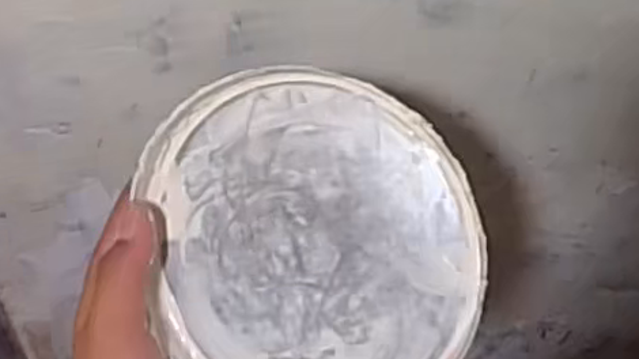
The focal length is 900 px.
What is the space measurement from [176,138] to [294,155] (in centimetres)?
5.4

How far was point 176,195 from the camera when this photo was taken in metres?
0.39

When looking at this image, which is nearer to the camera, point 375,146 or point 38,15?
point 375,146

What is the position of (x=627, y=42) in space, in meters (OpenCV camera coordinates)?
(0.162, -0.072, 0.477)

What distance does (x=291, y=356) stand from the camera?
0.38m

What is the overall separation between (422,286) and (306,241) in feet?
0.17

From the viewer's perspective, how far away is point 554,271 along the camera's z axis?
0.71 metres

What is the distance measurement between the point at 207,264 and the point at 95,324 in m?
0.05

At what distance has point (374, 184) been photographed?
35.9 cm

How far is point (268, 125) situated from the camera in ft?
1.22

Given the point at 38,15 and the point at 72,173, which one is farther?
the point at 72,173

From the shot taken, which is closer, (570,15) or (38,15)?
(38,15)

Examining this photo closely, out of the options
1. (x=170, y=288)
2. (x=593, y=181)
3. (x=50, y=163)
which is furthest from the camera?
(x=593, y=181)

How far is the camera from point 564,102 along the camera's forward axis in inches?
20.47

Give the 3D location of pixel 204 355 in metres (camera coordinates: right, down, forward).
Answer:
(-0.051, 0.077, 0.396)

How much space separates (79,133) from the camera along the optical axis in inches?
19.50

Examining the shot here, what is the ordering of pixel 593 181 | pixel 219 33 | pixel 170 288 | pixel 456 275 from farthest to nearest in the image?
pixel 593 181 > pixel 219 33 > pixel 170 288 > pixel 456 275

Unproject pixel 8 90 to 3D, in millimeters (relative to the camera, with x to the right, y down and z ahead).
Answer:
(-161, -46, 462)

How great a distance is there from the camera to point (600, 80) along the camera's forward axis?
50.2 cm

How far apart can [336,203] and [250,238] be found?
0.04 metres

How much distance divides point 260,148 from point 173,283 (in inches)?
2.98

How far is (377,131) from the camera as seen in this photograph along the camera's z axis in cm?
35.4

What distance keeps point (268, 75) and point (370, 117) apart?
4.4 centimetres
